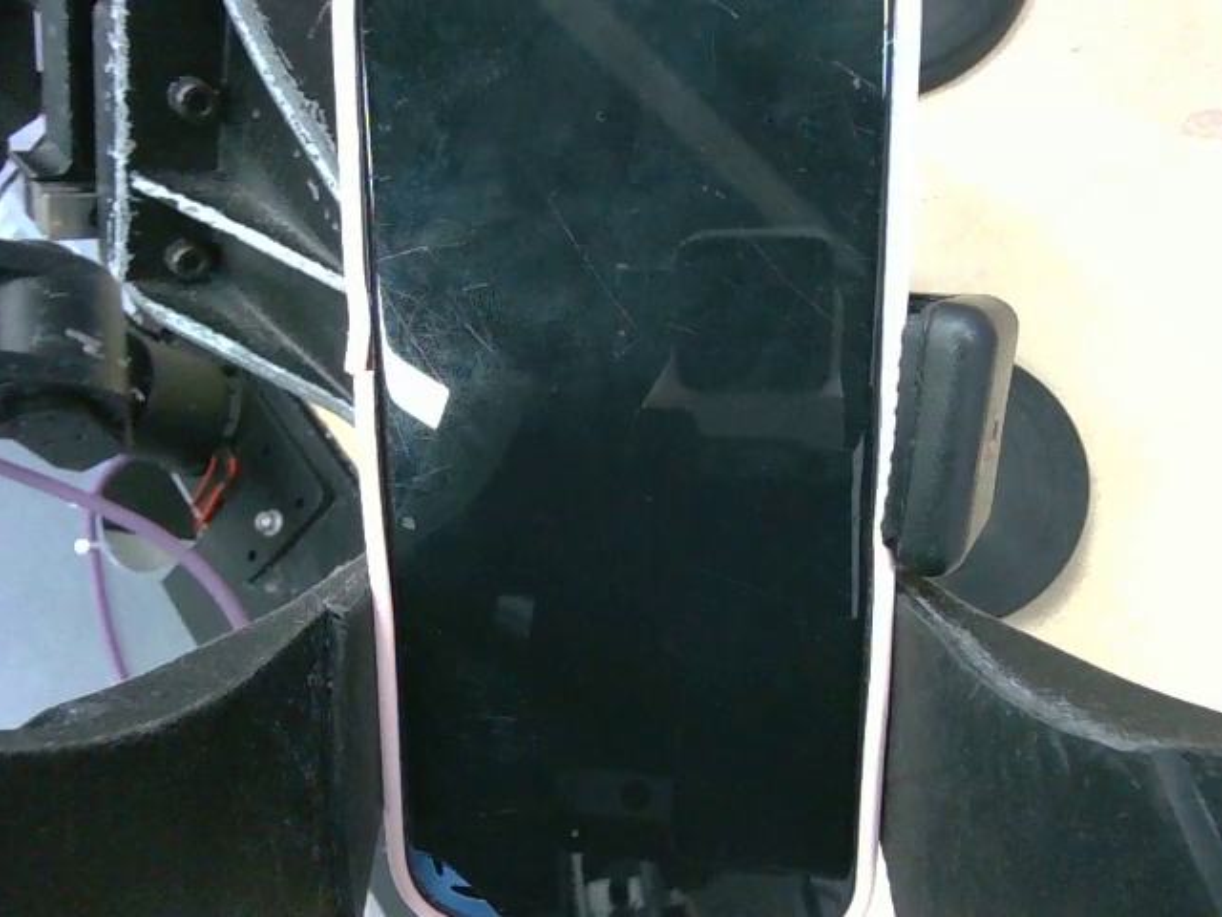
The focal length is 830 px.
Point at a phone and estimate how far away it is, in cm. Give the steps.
Pixel: (627, 163)
Edge pixels: (367, 458), (886, 458)
Span in pixels = 886 - 367 = 519 px
True span: about 6.8 cm
Distance = focal length * true span / span in pixels = 830 * 6.8 / 519 = 10.9 cm
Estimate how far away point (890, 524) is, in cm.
10.7
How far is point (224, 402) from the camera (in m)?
0.450
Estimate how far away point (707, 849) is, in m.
0.114
